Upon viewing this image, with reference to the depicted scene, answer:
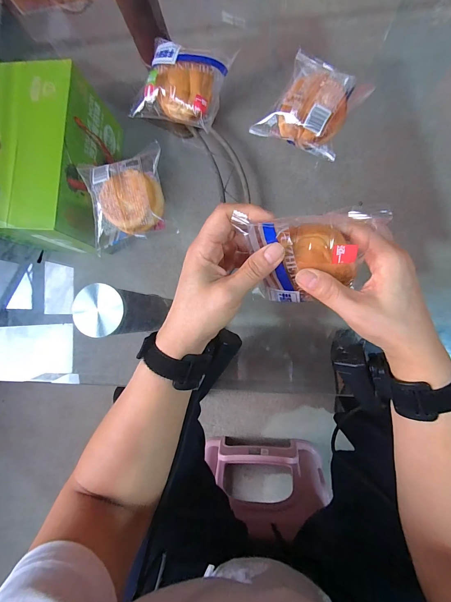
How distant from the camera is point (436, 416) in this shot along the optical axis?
0.23 m

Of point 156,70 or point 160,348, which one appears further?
point 156,70

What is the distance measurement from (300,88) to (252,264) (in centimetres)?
25.0

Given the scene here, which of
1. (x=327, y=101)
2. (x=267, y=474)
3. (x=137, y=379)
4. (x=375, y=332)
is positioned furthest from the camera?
(x=267, y=474)

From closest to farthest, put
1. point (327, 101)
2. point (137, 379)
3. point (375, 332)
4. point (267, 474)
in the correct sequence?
1. point (375, 332)
2. point (137, 379)
3. point (327, 101)
4. point (267, 474)

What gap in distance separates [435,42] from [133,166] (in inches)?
36.77

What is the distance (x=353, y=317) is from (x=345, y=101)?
0.861 feet

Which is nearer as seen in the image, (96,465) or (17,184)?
(96,465)

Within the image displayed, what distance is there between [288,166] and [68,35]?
3.393ft

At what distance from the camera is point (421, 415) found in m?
0.23

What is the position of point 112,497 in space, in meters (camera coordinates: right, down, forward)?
(-0.104, 0.182, 0.258)

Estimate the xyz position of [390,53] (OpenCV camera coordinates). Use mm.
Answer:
(478, -713, 808)

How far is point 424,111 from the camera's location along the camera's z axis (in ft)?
2.57

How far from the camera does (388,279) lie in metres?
0.22

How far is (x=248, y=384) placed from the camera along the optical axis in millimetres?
745

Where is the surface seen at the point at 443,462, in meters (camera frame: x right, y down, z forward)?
(0.179, 0.132, 0.229)

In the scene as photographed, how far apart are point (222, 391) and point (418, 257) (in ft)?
2.16

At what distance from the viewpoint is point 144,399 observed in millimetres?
257

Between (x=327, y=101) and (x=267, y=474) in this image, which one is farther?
(x=267, y=474)

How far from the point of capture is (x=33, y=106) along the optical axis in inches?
25.88

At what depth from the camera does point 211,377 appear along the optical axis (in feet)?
1.01

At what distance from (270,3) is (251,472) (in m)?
1.43

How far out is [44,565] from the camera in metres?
0.20
